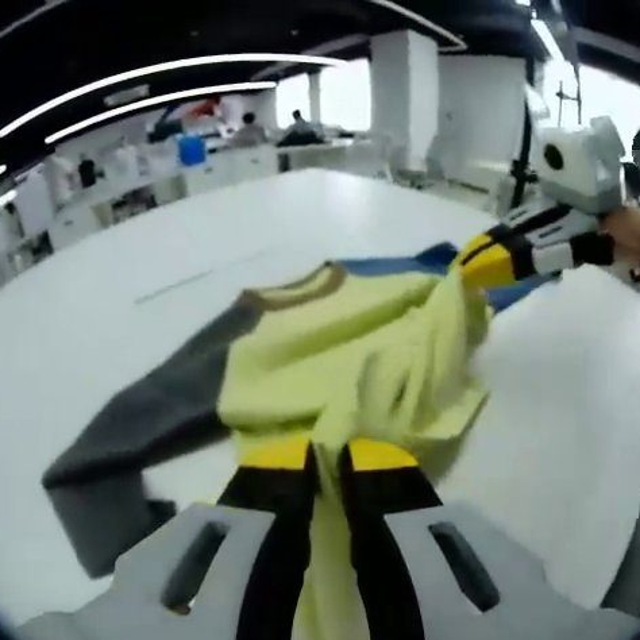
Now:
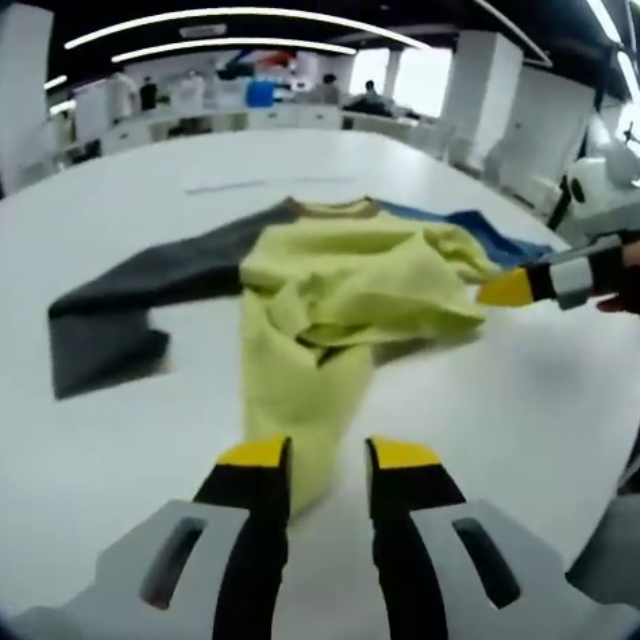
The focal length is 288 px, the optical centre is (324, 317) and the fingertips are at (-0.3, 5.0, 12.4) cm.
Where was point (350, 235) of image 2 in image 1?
[323, 325]
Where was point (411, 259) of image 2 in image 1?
[398, 338]
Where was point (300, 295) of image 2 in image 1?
[291, 427]
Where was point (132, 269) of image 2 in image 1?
[108, 426]
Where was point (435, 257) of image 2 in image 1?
[422, 324]
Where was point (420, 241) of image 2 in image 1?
[400, 307]
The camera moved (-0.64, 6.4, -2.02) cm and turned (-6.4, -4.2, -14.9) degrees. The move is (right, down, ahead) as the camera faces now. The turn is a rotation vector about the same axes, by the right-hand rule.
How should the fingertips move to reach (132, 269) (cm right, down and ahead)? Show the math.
In image 1: (108, 426)
Lens distortion: too large to triangulate
Estimated depth ~ 21.0 cm
Right of the camera ~ -16.9 cm
Down from the camera ~ -4.3 cm
Offset = (right, down, depth) - fingertips = (-16.9, -4.3, 21.0) - (-0.3, 5.0, 12.4) = (-16.6, -9.3, 8.6) cm
Between the fingers? no
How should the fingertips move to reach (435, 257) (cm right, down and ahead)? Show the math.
In image 1: (422, 324)
Lens distortion: too large to triangulate
Estimated depth ~ 22.3 cm
Right of the camera ~ 9.2 cm
Down from the camera ~ -5.0 cm
Offset = (right, down, depth) - fingertips = (9.2, -5.0, 22.3) - (-0.3, 5.0, 12.4) = (9.5, -10.0, 9.9) cm
Between the fingers? no
